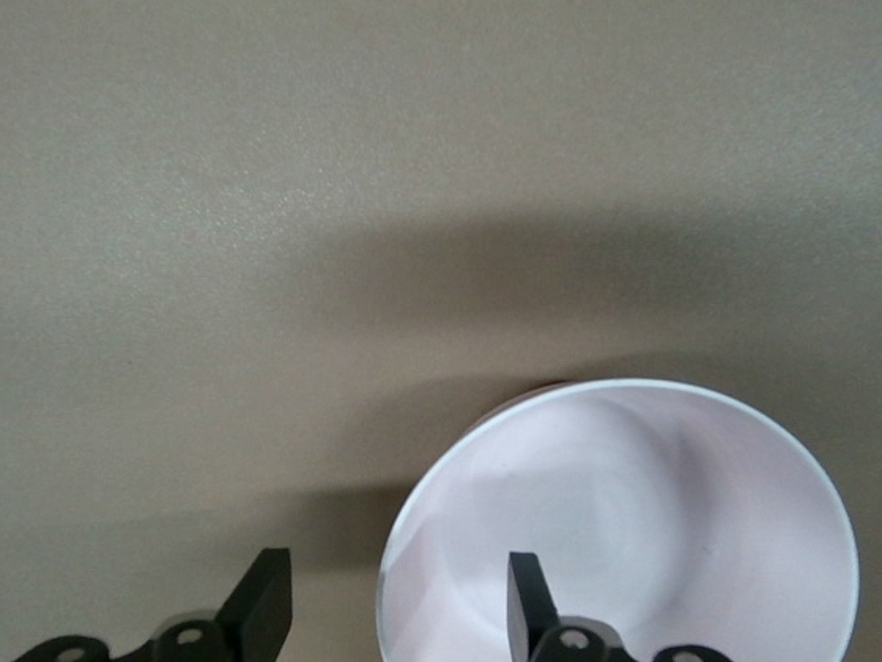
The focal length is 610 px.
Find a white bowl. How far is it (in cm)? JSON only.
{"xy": [678, 520], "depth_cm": 18.4}
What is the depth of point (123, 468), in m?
0.182
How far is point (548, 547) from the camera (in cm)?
18.6
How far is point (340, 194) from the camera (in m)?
0.167
